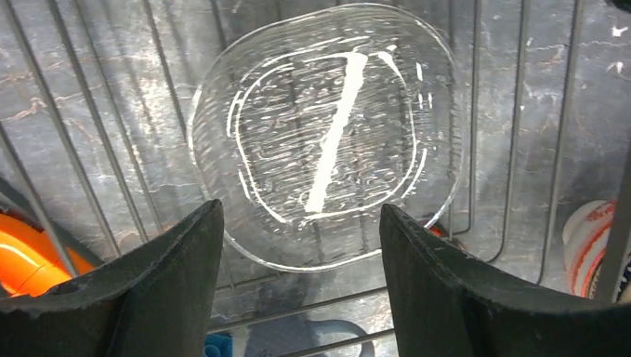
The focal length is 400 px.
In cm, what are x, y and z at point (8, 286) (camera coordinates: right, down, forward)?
(-17.7, 6.2, 22.9)

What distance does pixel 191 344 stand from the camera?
0.11 meters

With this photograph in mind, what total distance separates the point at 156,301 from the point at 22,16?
193 mm

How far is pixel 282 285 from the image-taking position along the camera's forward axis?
0.30m

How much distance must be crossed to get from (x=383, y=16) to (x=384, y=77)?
0.117 feet

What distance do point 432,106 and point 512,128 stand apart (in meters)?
0.07

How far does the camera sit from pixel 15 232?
0.22 meters

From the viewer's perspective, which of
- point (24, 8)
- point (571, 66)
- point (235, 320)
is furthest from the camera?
point (235, 320)

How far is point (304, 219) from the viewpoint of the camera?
0.914 ft

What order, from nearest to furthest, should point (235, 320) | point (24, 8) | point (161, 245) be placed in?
1. point (161, 245)
2. point (24, 8)
3. point (235, 320)

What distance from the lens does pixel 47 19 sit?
197 mm

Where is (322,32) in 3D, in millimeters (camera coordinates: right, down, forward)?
(4, -83, 225)

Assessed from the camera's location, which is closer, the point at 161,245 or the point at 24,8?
the point at 161,245

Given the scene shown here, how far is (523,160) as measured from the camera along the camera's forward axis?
292 mm

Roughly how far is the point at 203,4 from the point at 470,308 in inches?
7.81

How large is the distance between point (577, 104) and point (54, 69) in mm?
329

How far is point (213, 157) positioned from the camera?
9.70 inches

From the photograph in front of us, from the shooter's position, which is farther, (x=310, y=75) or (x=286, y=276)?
(x=286, y=276)

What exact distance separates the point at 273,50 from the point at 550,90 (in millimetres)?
188

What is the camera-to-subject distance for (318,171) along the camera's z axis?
0.26 meters

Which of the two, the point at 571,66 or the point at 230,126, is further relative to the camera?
the point at 571,66

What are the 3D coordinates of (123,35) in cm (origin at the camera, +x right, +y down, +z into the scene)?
(-10.2, -7.5, 20.7)

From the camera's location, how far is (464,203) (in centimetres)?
29.9
